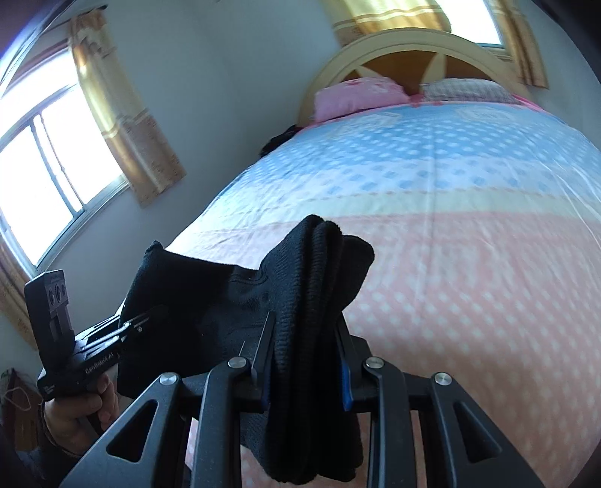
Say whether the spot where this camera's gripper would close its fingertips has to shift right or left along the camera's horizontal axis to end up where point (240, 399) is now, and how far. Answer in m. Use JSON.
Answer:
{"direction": "left", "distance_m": 0.021}

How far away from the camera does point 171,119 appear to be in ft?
4.10

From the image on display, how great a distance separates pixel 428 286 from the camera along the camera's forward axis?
8.93 inches

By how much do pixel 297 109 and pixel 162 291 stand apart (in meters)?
1.99

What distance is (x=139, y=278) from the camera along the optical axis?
19.5cm

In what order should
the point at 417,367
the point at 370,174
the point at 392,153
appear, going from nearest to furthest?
the point at 417,367, the point at 370,174, the point at 392,153

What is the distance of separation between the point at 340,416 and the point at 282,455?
33 mm

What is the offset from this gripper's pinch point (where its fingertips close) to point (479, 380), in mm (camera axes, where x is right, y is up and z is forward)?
(146, -65, 1)

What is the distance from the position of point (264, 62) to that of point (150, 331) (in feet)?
7.12

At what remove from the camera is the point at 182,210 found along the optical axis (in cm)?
143.2

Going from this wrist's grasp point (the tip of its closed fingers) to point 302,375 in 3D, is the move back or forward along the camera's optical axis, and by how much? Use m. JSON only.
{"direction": "back", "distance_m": 0.043}

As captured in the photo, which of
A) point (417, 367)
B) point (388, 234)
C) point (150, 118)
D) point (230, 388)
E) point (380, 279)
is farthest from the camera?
point (150, 118)

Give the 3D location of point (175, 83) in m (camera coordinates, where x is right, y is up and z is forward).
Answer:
(-0.992, 1.373, 1.202)

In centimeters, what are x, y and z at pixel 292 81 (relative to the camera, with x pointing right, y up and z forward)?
(-9.1, 148.3, 151.0)

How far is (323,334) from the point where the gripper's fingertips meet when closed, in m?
0.03

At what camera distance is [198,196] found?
1.54 metres

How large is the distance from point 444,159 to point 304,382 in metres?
0.53

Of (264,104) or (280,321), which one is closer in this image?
(280,321)

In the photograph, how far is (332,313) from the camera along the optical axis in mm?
103

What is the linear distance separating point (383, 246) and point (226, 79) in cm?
226.6

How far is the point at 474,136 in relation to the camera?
1.460 ft

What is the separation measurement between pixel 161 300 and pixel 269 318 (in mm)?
158

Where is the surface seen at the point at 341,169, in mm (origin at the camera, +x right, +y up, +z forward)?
(97, 228, 551)

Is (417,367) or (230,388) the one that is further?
(417,367)

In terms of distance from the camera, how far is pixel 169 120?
4.080 ft

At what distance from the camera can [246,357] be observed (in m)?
0.08

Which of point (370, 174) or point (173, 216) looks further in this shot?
point (173, 216)
